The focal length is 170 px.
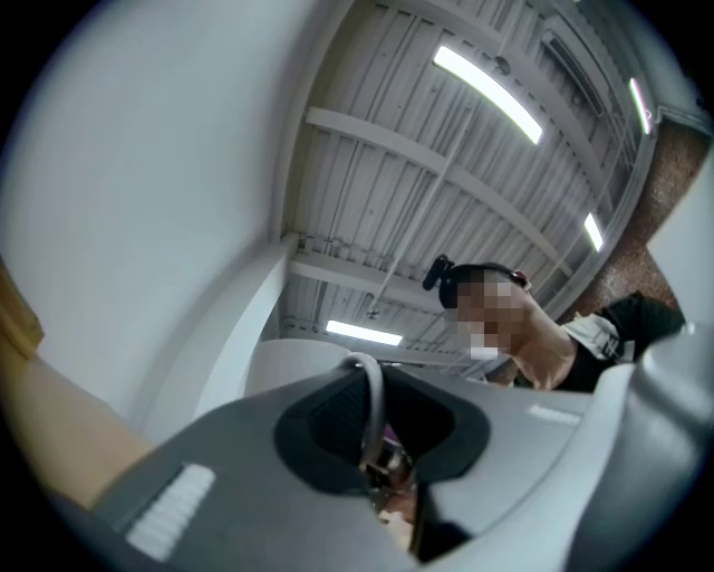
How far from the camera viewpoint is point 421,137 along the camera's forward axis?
133.2cm

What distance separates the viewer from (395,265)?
1.82m

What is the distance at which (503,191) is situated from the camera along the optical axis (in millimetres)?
1605

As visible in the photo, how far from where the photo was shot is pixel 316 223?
1.90 m

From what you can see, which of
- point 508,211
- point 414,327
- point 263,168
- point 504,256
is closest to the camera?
point 263,168

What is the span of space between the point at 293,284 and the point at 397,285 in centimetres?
155.3

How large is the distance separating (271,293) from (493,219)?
109.02 inches

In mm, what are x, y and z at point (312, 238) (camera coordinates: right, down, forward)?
(-671, -559, 2005)

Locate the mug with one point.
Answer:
[376, 416]

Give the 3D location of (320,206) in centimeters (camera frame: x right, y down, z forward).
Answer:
(-52.0, -87.4, 176.8)

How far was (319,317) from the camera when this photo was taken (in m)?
2.96

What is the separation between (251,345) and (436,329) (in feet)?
10.36

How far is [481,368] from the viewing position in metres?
3.61

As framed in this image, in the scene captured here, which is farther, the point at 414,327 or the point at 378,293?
the point at 414,327

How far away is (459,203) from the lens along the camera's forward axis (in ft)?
5.72

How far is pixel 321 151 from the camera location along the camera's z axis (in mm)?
1408

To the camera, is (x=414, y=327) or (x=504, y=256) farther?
(x=414, y=327)

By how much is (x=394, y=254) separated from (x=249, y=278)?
5.506 feet
